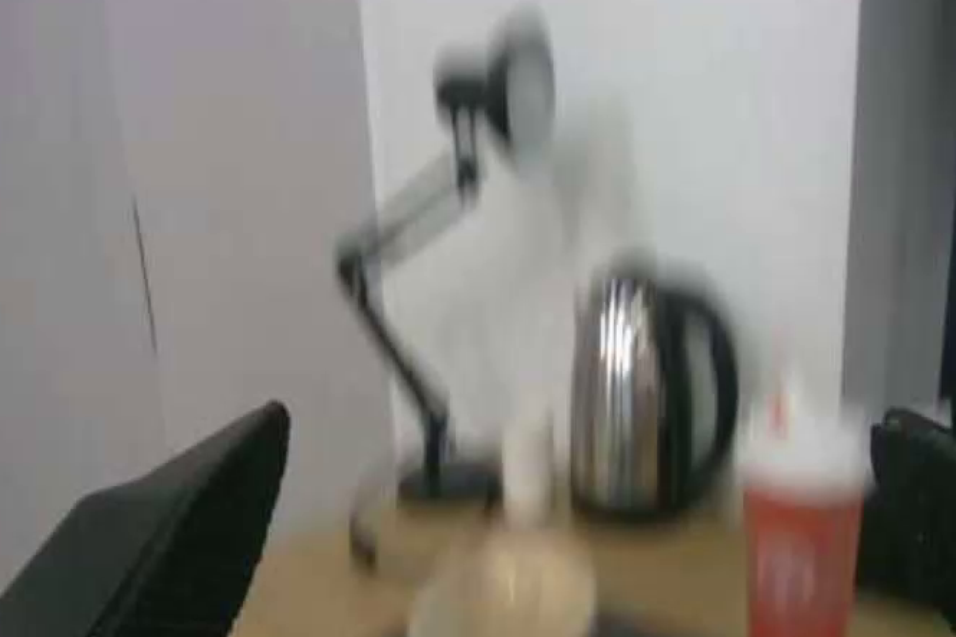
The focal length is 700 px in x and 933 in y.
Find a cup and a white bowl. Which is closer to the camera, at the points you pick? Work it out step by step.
Cup: pixel (804, 462), depth: about 44.0 cm
White bowl: pixel (502, 624), depth: about 63.0 cm
Depths: 44.0 < 63.0
Closer to the camera: cup
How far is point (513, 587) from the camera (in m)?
0.65
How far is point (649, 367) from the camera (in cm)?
81.8
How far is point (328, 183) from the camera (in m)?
1.23
